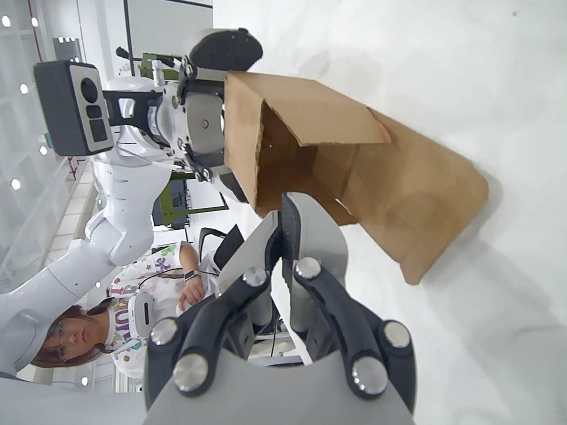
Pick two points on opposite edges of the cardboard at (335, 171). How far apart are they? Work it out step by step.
True size: about 16.9 cm
Edges: (225, 118), (460, 232)
Size in the image = sqrt((460 - 225)^2 + (232 - 118)^2) = 261 px
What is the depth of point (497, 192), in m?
0.104
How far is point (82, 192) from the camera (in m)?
5.026
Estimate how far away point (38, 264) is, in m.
3.954
